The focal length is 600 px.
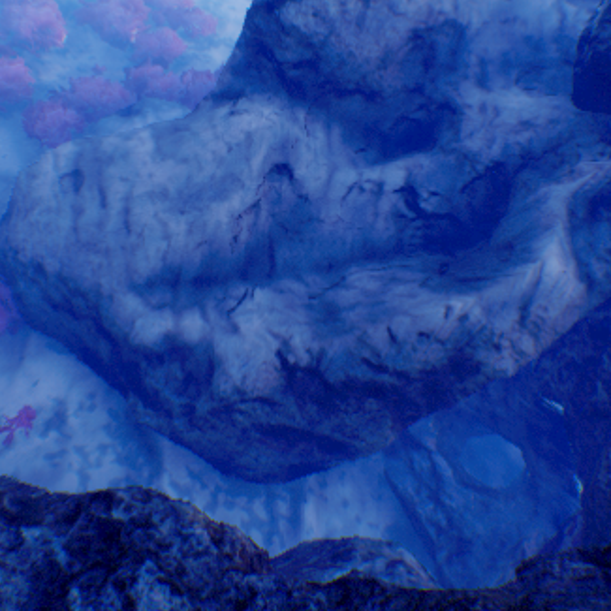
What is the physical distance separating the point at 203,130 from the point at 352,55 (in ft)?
6.96

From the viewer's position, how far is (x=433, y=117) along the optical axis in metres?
7.65

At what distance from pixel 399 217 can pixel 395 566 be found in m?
3.94

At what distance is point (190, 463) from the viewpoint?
795cm

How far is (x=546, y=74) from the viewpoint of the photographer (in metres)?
7.18

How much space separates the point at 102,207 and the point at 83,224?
0.32 meters

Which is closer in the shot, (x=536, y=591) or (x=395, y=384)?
(x=536, y=591)

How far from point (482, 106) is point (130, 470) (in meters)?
6.16

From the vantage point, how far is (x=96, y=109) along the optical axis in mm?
11179

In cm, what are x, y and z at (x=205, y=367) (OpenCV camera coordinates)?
(-116, 64, 713)

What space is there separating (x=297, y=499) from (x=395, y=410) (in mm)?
2224

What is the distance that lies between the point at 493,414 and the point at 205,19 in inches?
445

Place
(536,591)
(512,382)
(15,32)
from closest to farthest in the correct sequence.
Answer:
(536,591) < (512,382) < (15,32)

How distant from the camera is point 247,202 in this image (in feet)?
24.0

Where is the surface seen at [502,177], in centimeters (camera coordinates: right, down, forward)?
(230, -155, 701)

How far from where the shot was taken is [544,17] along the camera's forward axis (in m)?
7.28

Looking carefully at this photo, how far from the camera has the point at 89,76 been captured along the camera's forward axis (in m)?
11.9

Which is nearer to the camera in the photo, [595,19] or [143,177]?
[595,19]

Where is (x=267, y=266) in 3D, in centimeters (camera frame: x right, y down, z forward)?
(-49, -56, 766)

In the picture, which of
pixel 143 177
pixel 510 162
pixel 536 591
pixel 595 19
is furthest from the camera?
pixel 143 177

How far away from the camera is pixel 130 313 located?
715 cm

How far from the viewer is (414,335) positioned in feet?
20.1

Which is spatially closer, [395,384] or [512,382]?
[395,384]
